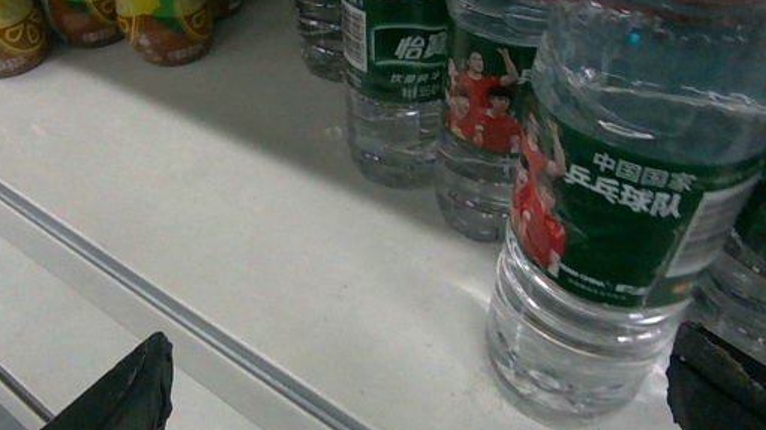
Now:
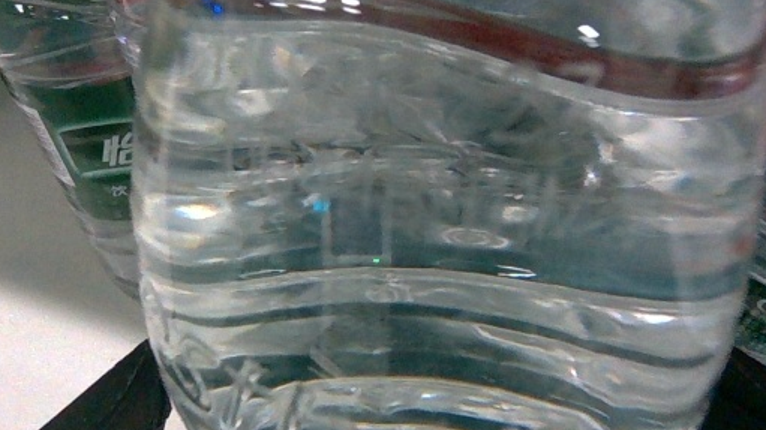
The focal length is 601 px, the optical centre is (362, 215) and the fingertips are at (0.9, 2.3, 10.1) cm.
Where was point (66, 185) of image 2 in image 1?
[359, 71]
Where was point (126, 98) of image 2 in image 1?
[427, 12]
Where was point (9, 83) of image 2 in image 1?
out of view
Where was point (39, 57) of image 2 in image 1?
out of view
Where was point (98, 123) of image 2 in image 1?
[402, 26]
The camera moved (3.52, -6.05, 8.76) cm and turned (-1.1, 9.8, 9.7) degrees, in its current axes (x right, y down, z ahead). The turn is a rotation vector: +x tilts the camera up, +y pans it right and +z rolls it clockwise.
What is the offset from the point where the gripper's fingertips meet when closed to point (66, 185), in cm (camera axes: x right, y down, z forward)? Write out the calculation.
Match in image 1: (359, 71)
Lens distortion: small
Corrected for the turn = (359, 71) rotated by (1.1, -9.8, -9.7) degrees = (229, 67)
Disparity in x = 229 − 66 = 163 px
Pixels from centre = 229 − 362 = -133 px
Depth = (focal length × move right − pixels from centre × move ahead) / disparity = (601 × 3.52 − (-133) × 8.76) / 163 = (2115.52 − (-1165.08)) / 163 = 3280.6 / 163 = 20.1 cm
Right of the camera ≈ -10.1 cm
Down from the camera ≈ -1.1 cm
Offset = (right, down, depth) − fingertips = (-10.1, -1.1, 20.1) − (0.9, 2.3, 10.1) = (-11.0, -3.4, 10.0) cm
Would closing now pinch that exact spot? no
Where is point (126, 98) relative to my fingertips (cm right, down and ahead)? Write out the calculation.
Match in image 1: (427, 12)
Lens distortion: small
Corrected for the turn = (427, 12) rotated by (1.1, -9.8, -9.7) degrees = (288, -1)
Disparity in x = 288 − 126 = 162 px
Pixels from centre = 288 − 362 = -74 px
Depth = (focal length × move right − pixels from centre × move ahead) / disparity = (601 × 3.52 − (-74) × 8.76) / 162 = (2115.52 − (-648.24)) / 162 = 2763.76 / 162 = 17.1 cm
Right of the camera = (x − centre x) × depth / focal length = (126 − 362) × 17.1 / 601 = -6.7 cm
Down from the camera = (y − centre y) × depth / focal length = (98 − 215) × 17.1 / 601 = -3.3 cm
Offset = (right, down, depth) − fingertips = (-6.7, -3.3, 17.1) − (0.9, 2.3, 10.1) = (-7.6, -5.6, 7.0) cm
Would closing now pinch that exact spot? no
